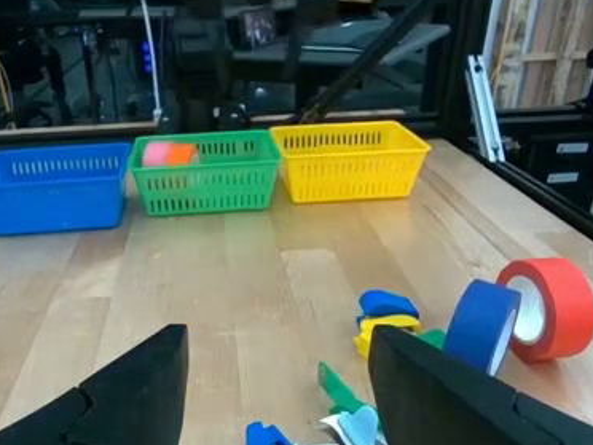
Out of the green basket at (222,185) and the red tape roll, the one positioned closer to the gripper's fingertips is the red tape roll.
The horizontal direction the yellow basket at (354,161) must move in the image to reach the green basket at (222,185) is left.
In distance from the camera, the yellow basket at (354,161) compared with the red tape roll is farther.
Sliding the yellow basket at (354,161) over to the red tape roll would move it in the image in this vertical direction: down.
